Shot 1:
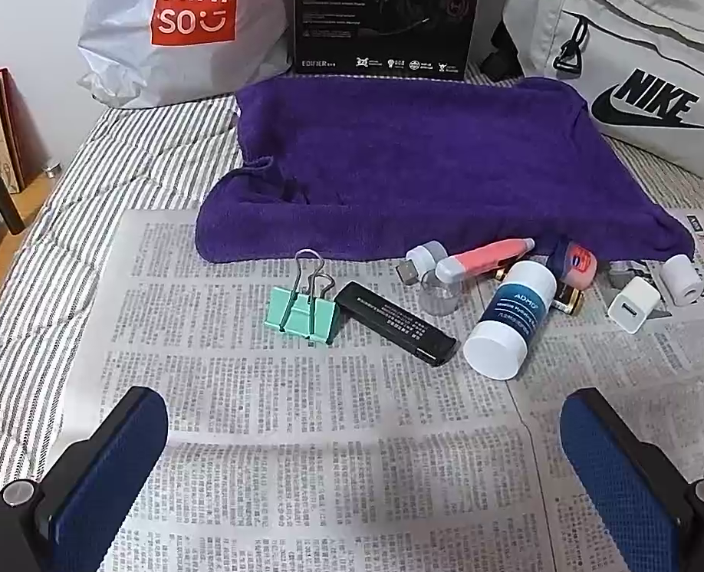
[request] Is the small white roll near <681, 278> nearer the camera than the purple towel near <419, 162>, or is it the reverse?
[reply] small white roll
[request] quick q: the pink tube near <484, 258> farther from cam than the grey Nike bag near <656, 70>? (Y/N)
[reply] N
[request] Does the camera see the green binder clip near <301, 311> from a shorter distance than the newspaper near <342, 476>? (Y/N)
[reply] N
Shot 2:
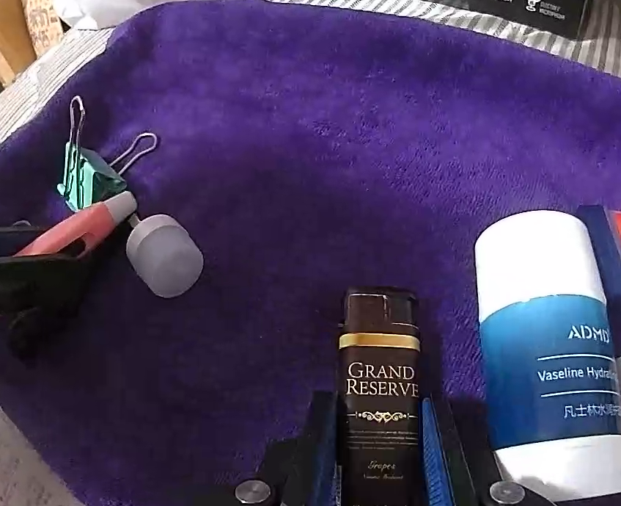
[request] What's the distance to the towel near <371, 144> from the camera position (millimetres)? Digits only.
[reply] 180
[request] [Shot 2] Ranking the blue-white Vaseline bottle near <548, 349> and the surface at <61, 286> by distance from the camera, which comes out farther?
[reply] surface at <61, 286>
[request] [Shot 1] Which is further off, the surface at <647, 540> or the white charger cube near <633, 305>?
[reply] white charger cube near <633, 305>
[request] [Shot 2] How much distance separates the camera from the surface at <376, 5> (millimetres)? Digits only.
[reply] 259
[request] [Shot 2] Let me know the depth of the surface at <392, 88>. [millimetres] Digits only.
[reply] 189
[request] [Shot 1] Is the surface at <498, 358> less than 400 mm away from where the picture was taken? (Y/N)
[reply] Y
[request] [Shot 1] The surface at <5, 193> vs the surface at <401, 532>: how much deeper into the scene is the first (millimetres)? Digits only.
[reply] 333
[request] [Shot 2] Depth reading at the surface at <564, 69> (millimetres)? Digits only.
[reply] 146
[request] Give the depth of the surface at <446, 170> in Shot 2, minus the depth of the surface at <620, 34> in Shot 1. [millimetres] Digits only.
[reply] -227
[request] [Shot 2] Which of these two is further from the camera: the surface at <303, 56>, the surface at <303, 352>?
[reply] surface at <303, 56>
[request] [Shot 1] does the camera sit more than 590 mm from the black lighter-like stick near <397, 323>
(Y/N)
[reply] N
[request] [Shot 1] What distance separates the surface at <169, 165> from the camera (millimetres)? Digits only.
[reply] 404
